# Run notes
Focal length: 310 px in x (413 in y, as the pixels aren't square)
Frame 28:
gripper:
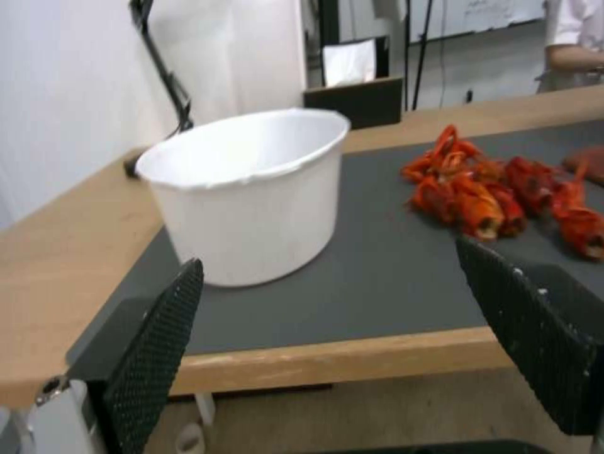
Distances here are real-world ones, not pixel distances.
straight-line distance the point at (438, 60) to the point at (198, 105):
257.8 cm.
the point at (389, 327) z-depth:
24.8 cm.
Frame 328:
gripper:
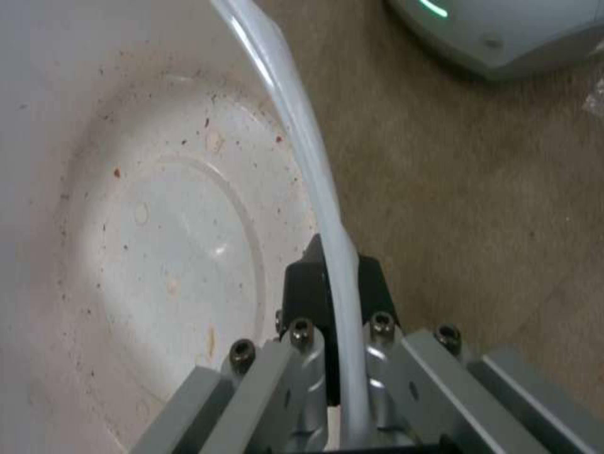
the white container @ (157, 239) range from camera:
19.5 cm.
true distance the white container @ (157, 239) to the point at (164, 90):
6.9 cm.
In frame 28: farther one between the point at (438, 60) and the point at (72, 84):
The point at (438, 60).
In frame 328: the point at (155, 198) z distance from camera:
19.4 cm.
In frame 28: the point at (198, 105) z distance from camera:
82.9 cm.
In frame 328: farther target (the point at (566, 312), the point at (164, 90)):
The point at (566, 312).
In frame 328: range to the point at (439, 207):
66.2 cm.
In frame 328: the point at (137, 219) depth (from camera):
19.7 cm.
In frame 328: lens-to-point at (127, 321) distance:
20.1 cm.
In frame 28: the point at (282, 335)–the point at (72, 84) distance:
87.5 cm.
